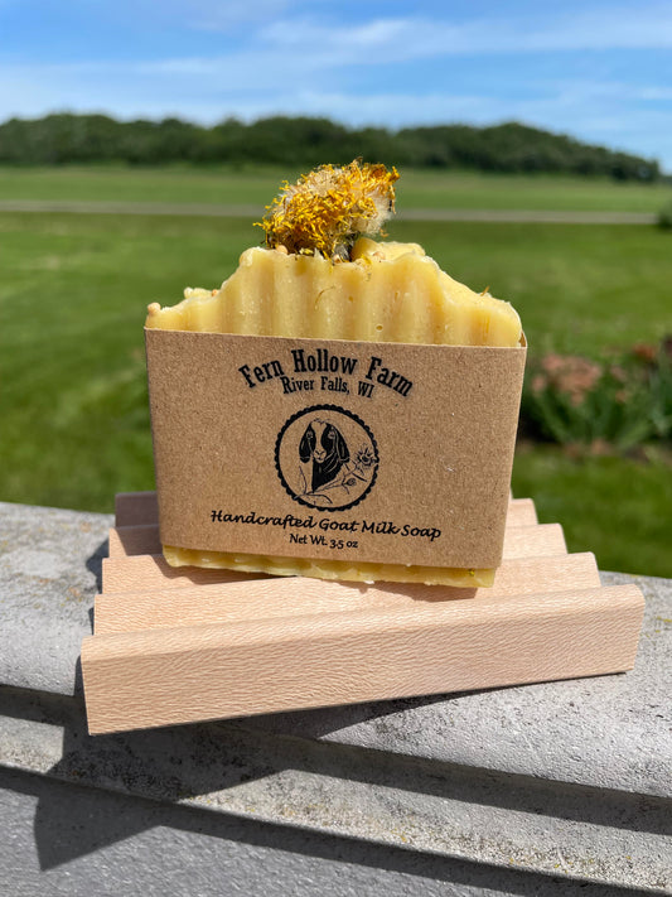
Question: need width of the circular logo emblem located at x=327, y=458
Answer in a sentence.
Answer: The true width of the circular logo emblem located at x=327, y=458 is 2.2 centimeters.

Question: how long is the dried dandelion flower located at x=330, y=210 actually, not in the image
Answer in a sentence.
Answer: The physical length of the dried dandelion flower located at x=330, y=210 comes to roughly 3.0 centimeters.

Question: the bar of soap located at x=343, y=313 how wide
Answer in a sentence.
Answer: A grasp on the bar of soap located at x=343, y=313 requires a jaw opening of about 7.8 centimeters.

